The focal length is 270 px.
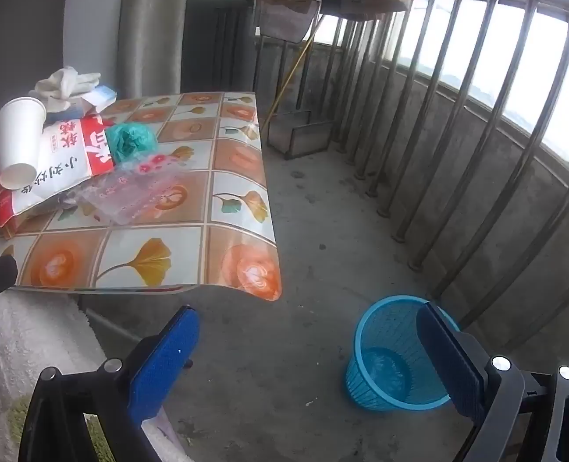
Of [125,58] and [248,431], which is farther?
[125,58]

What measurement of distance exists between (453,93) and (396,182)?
418 mm

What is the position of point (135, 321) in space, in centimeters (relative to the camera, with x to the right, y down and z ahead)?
(-39.8, 23.3, 60.2)

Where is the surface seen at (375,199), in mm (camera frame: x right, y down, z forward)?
(402, -142, 1140)

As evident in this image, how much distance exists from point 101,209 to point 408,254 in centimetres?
94.1

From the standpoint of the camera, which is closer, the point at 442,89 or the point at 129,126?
the point at 129,126

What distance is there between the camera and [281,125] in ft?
4.309

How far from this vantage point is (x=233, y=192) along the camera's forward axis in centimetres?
28.3

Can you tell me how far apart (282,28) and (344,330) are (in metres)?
1.372

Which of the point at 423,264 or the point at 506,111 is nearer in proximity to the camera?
the point at 506,111

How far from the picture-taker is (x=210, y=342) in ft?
1.966

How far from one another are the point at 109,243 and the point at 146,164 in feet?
0.343

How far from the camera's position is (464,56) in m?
0.541

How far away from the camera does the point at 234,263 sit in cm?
21.5

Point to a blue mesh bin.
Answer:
(394, 354)

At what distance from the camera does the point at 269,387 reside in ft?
1.751

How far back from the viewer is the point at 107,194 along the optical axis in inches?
8.82

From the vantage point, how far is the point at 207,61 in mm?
865

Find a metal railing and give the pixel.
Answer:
(536, 137)
